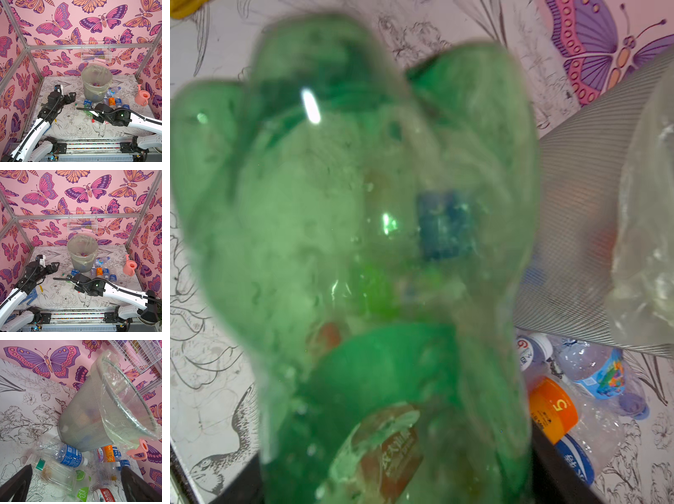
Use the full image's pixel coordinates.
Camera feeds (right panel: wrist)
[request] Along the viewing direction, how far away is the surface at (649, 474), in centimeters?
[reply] ~48.1 centimeters
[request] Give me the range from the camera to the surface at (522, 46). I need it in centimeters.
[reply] ~49.9 centimeters
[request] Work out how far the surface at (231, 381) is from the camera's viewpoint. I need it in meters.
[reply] ~0.242 meters
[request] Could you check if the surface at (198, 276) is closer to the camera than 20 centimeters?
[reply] No
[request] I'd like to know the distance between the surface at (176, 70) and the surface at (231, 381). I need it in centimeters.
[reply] ~27.7 centimeters
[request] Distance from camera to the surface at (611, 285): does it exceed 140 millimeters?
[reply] Yes
